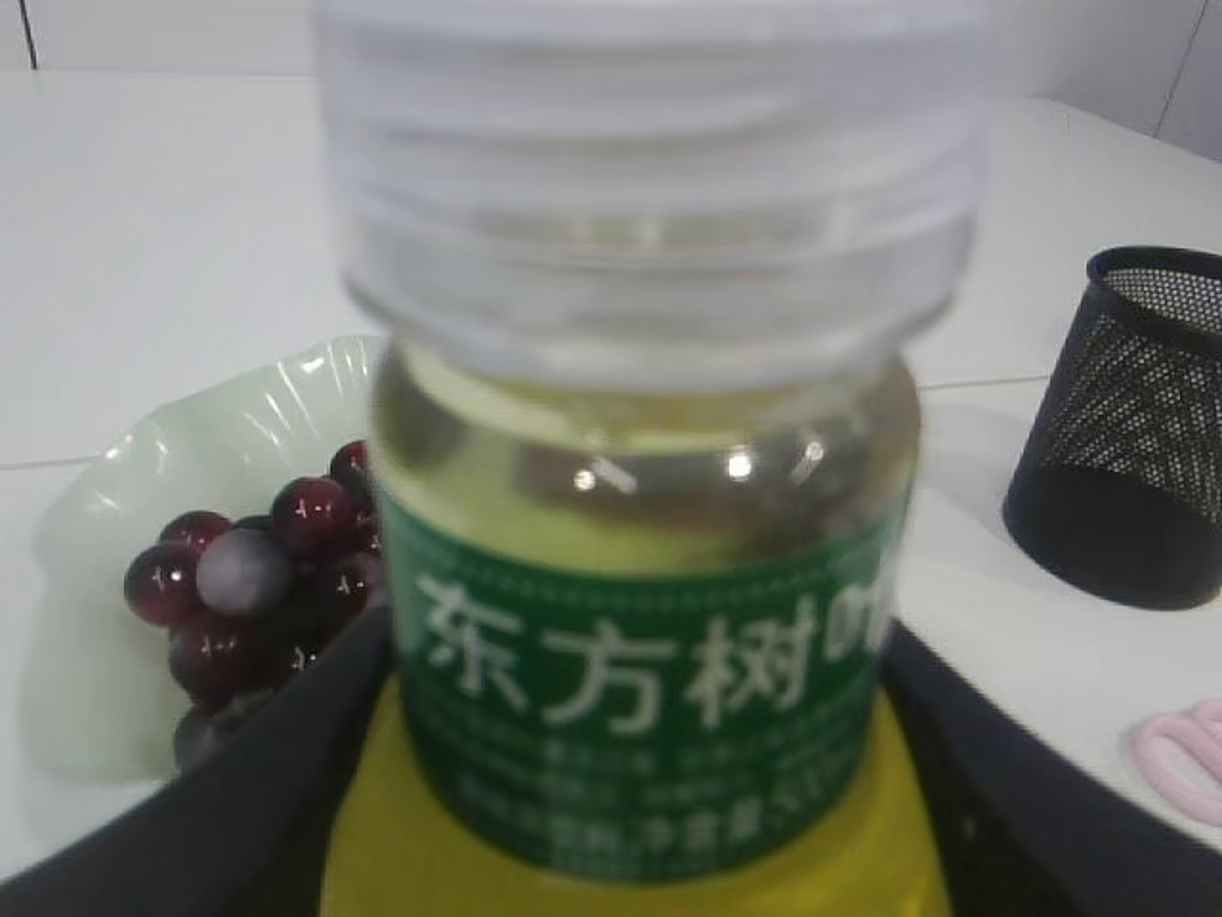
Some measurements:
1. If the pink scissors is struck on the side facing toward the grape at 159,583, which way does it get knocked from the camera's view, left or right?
right
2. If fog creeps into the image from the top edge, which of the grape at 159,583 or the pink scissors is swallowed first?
the grape
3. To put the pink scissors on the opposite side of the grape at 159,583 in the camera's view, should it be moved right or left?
left
